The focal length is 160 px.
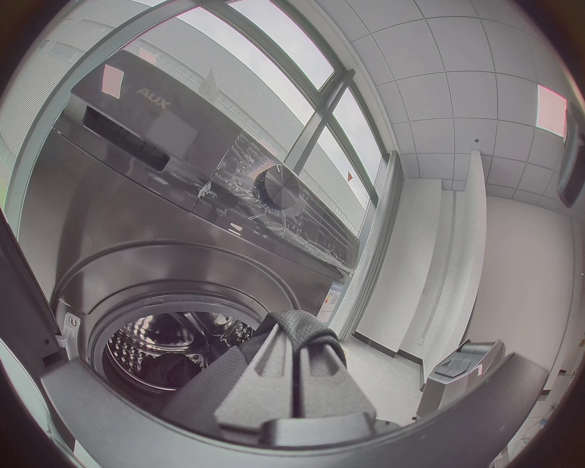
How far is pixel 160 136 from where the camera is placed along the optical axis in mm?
108

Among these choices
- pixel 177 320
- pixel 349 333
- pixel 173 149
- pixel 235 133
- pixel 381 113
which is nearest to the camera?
pixel 173 149

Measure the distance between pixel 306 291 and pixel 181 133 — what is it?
0.30 metres

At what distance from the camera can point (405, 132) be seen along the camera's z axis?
1.54m

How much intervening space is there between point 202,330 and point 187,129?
0.59 meters

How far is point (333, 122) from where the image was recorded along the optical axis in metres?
1.24

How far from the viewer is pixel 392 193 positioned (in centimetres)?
195.5

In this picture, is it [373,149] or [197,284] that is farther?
[373,149]

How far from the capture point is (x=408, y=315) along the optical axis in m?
1.64

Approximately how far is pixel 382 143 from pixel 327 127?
1.22 meters

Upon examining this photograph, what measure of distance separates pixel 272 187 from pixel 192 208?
0.314 feet

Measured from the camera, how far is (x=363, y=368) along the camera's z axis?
117.3 cm

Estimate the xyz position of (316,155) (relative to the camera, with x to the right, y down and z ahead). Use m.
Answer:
(0.204, -0.661, 1.259)

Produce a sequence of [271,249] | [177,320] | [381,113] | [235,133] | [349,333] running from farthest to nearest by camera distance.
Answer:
[349,333] → [381,113] → [177,320] → [271,249] → [235,133]

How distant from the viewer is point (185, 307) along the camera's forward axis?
0.16 meters

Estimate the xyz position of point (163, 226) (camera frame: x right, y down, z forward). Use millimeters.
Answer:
(-132, -7, 135)

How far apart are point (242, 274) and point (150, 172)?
0.16 metres

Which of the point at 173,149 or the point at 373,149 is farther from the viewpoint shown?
the point at 373,149

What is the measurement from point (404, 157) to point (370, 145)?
68.9 centimetres

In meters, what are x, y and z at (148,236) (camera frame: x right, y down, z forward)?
(-0.147, 0.003, 0.127)

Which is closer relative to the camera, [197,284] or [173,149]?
[173,149]

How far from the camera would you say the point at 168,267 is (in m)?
0.15

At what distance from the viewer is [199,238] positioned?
0.530ft
